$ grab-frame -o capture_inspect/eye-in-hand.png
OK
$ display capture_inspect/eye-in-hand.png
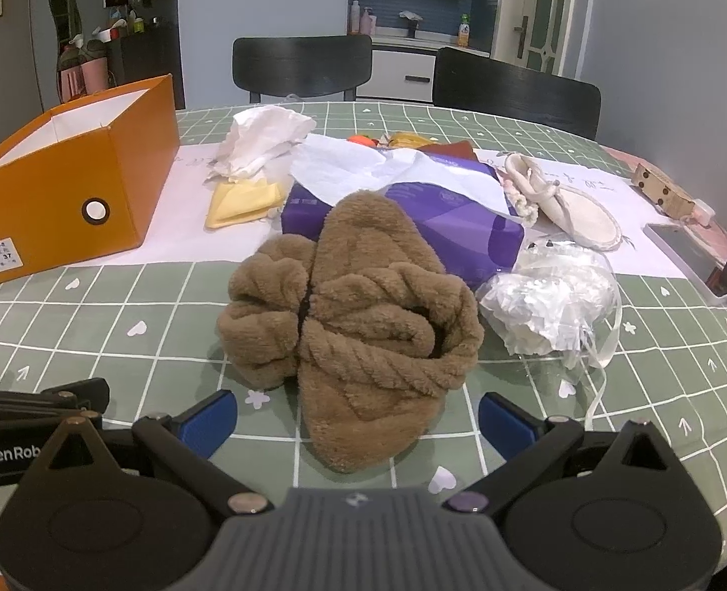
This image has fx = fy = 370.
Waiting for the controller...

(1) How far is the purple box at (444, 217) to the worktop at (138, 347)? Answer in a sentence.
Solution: Taking depth into account, the purple box at (444, 217) and the worktop at (138, 347) are 22.0 cm apart.
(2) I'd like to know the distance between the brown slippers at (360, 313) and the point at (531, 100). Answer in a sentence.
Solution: In the real scene, the brown slippers at (360, 313) and the point at (531, 100) are separated by 76.8 cm, point to point.
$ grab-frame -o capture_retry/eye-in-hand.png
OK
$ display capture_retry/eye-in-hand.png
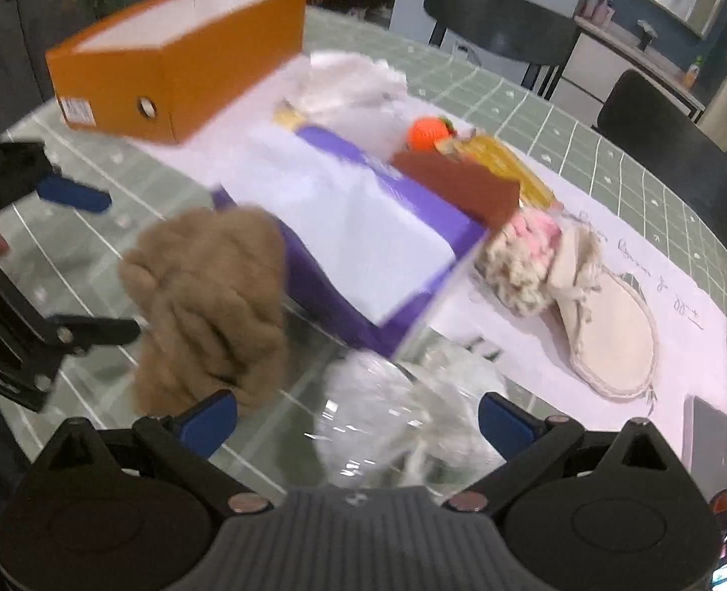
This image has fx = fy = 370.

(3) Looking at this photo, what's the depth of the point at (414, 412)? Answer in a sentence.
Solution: The depth at the point at (414, 412) is 18.4 cm.
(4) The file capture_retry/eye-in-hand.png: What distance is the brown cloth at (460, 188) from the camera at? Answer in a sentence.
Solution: Measured from the camera, the brown cloth at (460, 188) is 27.1 cm away.
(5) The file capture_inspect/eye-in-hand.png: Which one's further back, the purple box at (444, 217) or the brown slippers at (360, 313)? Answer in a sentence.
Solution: Of the purple box at (444, 217) and the brown slippers at (360, 313), the one sitting further away is the purple box.
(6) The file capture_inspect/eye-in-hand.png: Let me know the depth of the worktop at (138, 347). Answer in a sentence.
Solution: The camera is separated from the worktop at (138, 347) by 22.5 cm.
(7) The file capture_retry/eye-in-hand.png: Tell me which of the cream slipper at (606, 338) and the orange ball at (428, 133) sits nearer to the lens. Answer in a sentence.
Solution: In the comparison between the cream slipper at (606, 338) and the orange ball at (428, 133), the closer to the camera is the cream slipper.
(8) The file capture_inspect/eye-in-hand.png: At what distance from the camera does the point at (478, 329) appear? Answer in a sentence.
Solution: Relative to the camera, the point at (478, 329) sits at a depth of 18.4 cm.
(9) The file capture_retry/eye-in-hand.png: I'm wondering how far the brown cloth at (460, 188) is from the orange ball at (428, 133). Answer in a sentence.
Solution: The vector from the orange ball at (428, 133) to the brown cloth at (460, 188) has a length of 11.6 cm.
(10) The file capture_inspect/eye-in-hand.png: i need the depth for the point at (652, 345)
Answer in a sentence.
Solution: Along the camera's viewing axis, the point at (652, 345) is 24.4 cm out.
